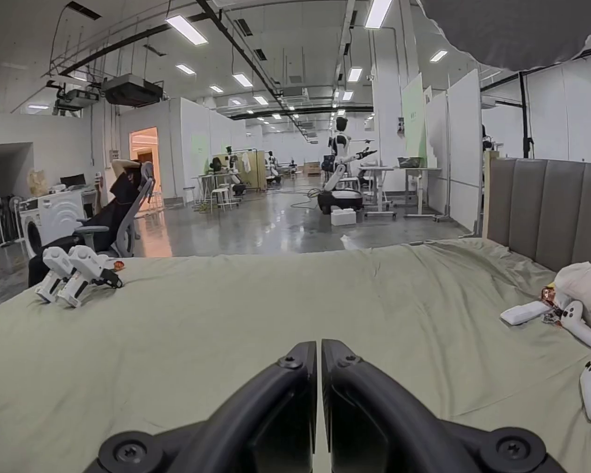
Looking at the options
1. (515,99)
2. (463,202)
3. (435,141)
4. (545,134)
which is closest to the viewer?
(463,202)

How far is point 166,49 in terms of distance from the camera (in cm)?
540.1

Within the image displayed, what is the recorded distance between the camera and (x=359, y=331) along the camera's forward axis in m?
0.513

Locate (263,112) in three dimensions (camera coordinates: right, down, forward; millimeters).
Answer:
(-952, -3485, 6955)

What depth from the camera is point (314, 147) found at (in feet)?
23.161

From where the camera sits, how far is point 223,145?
702.8cm

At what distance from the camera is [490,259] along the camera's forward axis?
686 mm

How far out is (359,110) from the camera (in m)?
6.499

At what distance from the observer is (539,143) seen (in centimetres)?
461.8

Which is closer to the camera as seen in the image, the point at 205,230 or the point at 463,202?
the point at 463,202

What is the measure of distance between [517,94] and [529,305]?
8.405 meters

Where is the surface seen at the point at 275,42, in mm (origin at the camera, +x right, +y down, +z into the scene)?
(-677, -5214, 5943)

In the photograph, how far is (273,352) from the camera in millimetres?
476

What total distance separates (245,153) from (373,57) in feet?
13.340

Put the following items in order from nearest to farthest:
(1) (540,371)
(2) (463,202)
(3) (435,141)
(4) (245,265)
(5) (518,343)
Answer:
(1) (540,371)
(5) (518,343)
(4) (245,265)
(2) (463,202)
(3) (435,141)

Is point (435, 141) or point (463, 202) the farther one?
point (435, 141)

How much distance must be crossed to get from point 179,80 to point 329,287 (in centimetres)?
799.1

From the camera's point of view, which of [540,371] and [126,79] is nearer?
[540,371]

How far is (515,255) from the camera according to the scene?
0.704 m

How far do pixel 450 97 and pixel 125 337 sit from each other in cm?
368.0

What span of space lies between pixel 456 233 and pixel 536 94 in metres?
6.020

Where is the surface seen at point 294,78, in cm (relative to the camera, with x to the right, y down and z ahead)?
(-12.3, -478.0, 715.7)

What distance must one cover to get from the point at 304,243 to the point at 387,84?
458.4 centimetres
